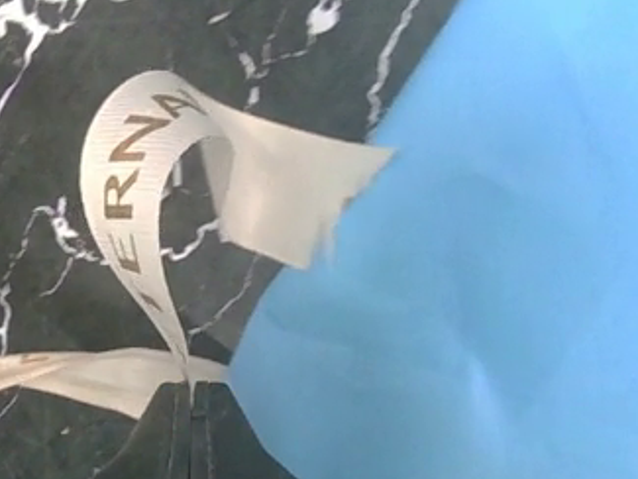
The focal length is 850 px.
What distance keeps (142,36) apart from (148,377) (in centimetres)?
8.1

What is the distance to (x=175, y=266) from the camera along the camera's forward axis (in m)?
0.202

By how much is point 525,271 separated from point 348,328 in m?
0.033

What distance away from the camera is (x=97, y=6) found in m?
0.201

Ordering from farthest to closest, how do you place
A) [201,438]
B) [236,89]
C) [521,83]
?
[236,89], [521,83], [201,438]

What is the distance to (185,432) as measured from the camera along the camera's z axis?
0.112 metres

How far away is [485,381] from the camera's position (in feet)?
0.477

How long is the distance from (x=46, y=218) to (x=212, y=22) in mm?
64

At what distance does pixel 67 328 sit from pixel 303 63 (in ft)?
0.288

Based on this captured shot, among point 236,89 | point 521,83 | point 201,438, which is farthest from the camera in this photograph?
point 236,89

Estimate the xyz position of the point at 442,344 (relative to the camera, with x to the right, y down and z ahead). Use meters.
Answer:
(0.020, 0.018, 0.149)

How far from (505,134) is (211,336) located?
0.298 ft

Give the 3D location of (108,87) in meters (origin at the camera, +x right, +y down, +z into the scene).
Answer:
(-0.051, -0.037, 0.202)

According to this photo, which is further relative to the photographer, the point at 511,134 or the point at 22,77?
the point at 22,77

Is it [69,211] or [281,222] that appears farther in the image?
[69,211]

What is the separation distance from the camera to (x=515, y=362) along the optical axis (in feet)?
0.468

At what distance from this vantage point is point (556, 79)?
13.7 cm

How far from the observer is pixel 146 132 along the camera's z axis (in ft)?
0.424

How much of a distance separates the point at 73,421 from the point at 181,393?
0.304 ft

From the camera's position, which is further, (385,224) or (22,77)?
(22,77)

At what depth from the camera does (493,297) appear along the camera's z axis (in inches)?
5.67

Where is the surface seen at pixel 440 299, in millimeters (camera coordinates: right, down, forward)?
(20, 10, 148)

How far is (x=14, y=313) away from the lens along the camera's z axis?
0.214 metres
